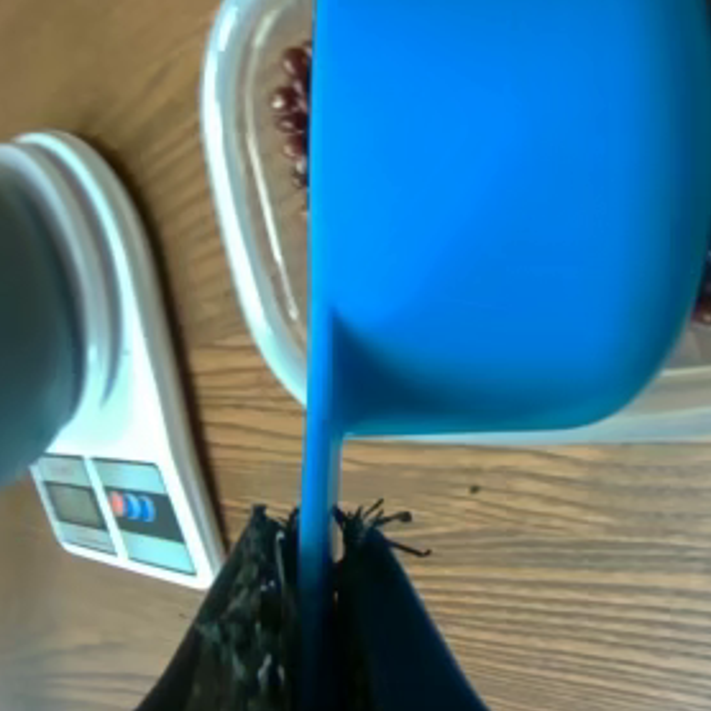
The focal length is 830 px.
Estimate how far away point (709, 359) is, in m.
0.16
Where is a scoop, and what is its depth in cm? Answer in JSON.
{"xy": [515, 101], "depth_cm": 8.9}
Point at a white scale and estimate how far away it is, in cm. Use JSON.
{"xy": [118, 471], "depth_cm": 39.3}
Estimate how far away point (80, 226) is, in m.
0.35
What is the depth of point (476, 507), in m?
0.27
